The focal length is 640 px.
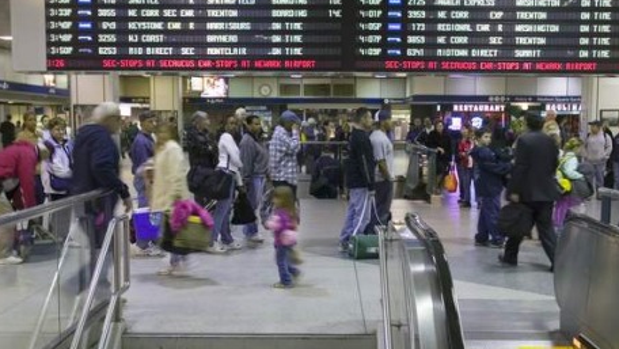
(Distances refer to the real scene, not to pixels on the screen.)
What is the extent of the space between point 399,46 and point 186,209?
253cm

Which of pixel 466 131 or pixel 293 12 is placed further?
pixel 466 131

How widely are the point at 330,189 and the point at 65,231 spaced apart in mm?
7826

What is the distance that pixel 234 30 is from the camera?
6074mm

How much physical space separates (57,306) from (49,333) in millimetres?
205

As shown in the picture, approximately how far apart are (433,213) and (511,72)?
4.72 metres

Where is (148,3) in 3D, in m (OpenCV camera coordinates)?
(-1.51, -1.62, 6.06)

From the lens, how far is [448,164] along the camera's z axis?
12.4 meters

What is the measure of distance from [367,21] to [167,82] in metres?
24.2

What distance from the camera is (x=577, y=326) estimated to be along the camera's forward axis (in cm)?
458

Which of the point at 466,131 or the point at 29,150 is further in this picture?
the point at 466,131

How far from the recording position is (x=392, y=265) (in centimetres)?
448

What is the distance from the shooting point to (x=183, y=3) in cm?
605

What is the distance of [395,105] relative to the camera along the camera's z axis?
28210 millimetres

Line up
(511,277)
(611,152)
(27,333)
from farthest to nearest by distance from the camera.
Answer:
(611,152), (511,277), (27,333)

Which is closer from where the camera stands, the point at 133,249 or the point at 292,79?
the point at 133,249

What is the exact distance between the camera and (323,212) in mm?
10479

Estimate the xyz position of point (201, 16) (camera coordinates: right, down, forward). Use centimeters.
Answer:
(-102, -149, 605)

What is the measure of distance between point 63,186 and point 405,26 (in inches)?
168

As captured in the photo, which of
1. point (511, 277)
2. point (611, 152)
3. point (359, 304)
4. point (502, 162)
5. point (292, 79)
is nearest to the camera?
point (359, 304)

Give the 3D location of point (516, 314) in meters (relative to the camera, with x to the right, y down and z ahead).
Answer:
(1.72, 1.16, 5.25)

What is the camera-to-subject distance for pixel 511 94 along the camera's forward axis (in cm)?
2504

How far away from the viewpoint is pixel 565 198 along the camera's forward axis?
25.3 ft
